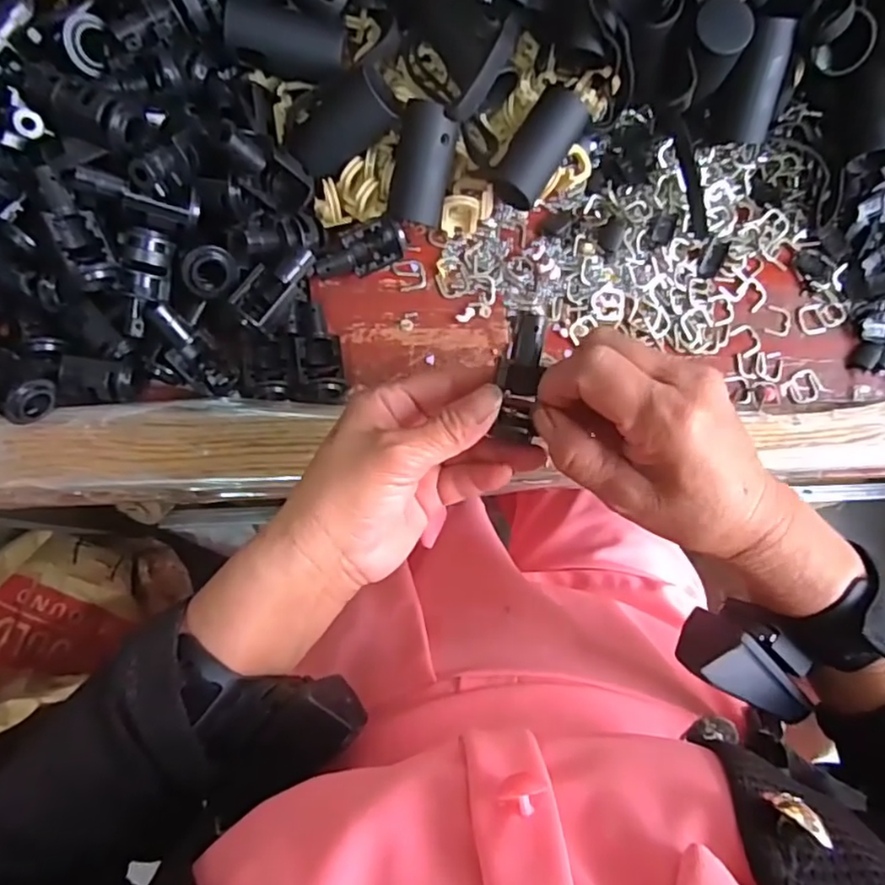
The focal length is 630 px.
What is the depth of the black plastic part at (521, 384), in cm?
26.9
